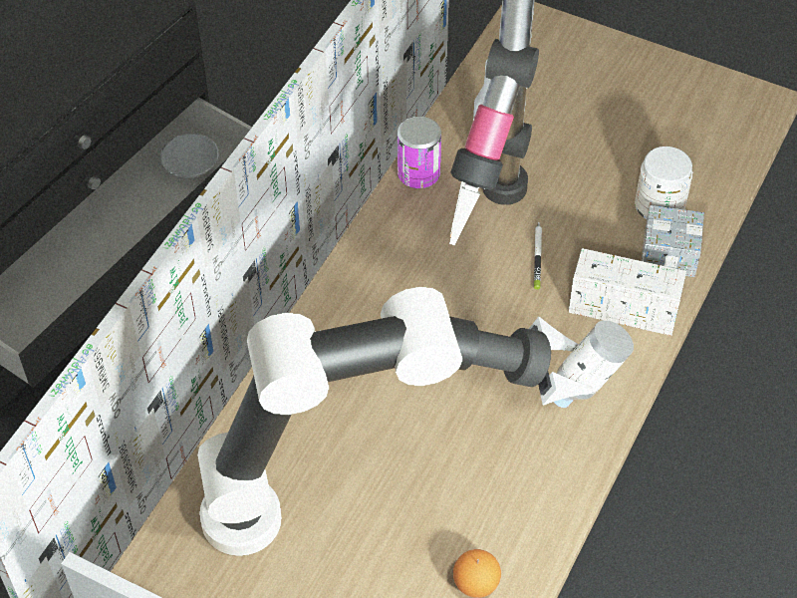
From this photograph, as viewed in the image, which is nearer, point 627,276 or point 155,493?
point 627,276

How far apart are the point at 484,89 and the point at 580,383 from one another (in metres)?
0.638

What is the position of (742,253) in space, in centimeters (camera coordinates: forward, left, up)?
(347.0, -76.5, 10.1)

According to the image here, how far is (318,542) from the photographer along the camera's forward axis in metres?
2.285

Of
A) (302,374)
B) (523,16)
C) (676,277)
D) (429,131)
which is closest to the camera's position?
(302,374)

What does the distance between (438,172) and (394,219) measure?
0.119m

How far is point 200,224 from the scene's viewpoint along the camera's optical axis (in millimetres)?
2422

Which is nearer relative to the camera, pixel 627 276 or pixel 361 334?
pixel 361 334

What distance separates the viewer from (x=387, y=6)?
2.802 metres

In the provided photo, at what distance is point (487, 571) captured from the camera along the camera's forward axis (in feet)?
7.188

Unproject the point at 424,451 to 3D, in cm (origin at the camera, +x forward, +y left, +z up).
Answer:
(237.8, -4.0, -23.3)

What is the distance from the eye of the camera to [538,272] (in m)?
2.571

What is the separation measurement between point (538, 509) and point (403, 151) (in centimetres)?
67.2

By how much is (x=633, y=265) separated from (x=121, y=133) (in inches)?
44.99

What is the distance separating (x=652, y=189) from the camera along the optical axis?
2583mm

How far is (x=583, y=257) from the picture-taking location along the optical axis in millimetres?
2481

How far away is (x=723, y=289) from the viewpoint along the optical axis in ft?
11.190
